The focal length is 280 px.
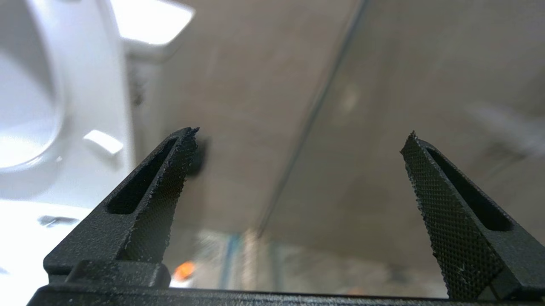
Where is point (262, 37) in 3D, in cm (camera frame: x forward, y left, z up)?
(58.3, 2.4, 24.5)

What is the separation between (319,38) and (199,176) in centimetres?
49.2

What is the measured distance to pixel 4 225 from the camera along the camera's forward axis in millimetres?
452

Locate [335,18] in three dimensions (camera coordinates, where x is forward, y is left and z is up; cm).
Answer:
(55.6, -12.5, 27.2)

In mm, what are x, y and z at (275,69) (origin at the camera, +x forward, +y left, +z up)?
(623, -3, 188)

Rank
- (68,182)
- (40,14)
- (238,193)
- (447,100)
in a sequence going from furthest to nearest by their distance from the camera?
(238,193), (447,100), (68,182), (40,14)

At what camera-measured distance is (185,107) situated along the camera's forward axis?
66.5cm

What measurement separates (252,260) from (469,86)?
0.762 meters

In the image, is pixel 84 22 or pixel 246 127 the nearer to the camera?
pixel 84 22

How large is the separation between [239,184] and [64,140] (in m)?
0.495

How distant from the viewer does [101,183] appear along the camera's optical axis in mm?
425

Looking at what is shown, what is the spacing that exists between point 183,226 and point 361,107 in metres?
0.689

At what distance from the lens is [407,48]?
1.760 feet

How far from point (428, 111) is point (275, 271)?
643 mm

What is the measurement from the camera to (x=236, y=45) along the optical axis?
0.590 meters

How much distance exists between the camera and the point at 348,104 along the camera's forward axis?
1.996 feet

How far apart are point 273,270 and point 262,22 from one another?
2.360 ft

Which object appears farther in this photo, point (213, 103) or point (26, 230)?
point (213, 103)

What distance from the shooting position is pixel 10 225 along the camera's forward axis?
455 millimetres

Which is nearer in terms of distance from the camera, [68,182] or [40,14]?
[40,14]

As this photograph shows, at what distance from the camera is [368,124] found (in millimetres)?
634

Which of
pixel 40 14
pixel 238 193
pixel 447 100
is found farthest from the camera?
pixel 238 193

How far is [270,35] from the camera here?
57.9cm
